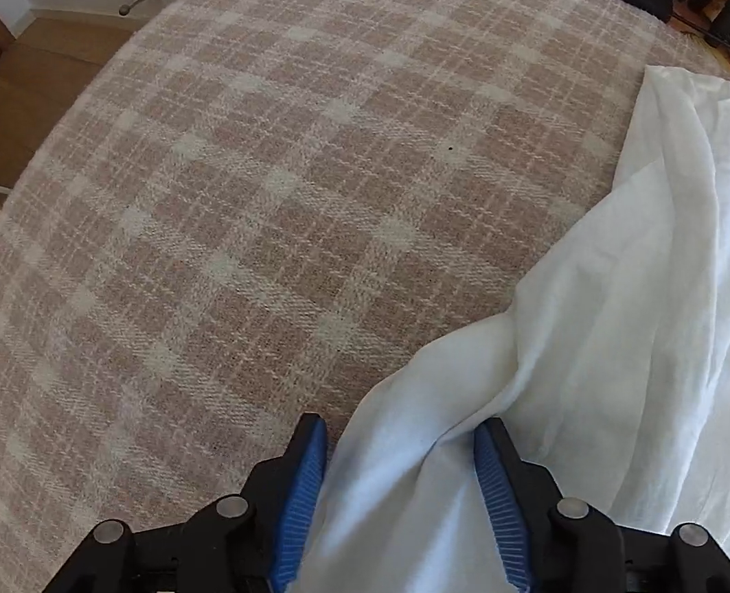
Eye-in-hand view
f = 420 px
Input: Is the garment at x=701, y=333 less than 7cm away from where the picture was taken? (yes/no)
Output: no
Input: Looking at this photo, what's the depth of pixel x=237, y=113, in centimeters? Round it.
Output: 16cm
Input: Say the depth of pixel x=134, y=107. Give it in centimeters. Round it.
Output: 17cm
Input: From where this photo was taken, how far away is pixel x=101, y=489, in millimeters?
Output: 125mm
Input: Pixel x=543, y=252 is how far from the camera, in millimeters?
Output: 137mm
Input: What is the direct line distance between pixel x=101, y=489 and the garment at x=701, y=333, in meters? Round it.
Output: 0.21m
